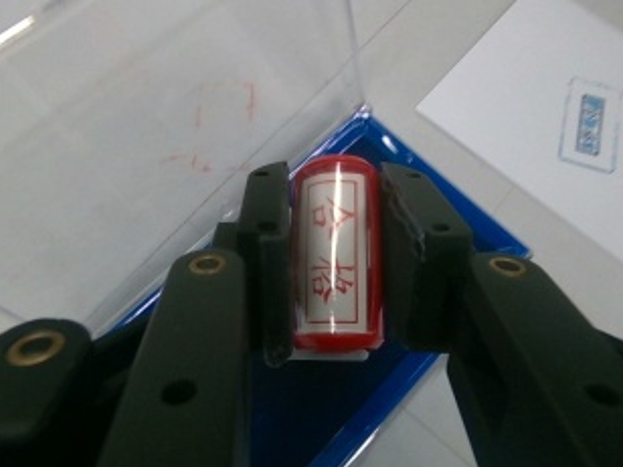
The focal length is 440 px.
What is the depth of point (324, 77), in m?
0.20
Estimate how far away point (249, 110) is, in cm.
19.1
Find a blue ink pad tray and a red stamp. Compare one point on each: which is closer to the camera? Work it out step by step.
Blue ink pad tray: at (350, 403), depth: about 14.2 cm
Red stamp: at (336, 251), depth: about 10.3 cm
Comparison: 10.3 < 14.2
Closer: red stamp
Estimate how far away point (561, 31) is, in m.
0.21
